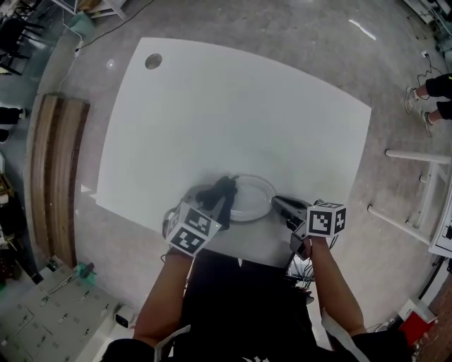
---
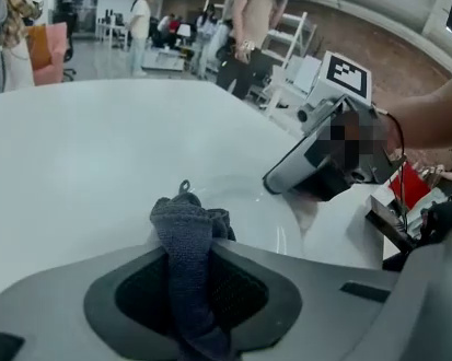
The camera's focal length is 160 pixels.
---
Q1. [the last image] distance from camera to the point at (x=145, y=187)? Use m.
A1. 0.167

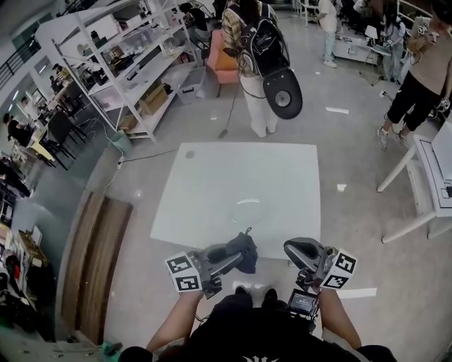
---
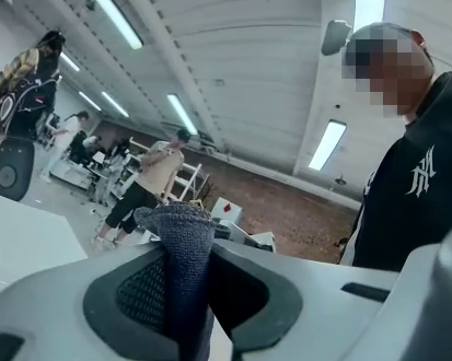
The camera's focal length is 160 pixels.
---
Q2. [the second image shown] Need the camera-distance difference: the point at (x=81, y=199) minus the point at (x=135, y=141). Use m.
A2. -0.077

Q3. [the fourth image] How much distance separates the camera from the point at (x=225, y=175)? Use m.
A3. 4.765

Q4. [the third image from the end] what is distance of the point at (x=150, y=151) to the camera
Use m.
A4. 0.202

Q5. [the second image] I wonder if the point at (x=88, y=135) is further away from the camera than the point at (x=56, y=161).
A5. Yep

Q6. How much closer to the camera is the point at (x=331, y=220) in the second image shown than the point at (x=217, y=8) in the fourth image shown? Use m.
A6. 1.049

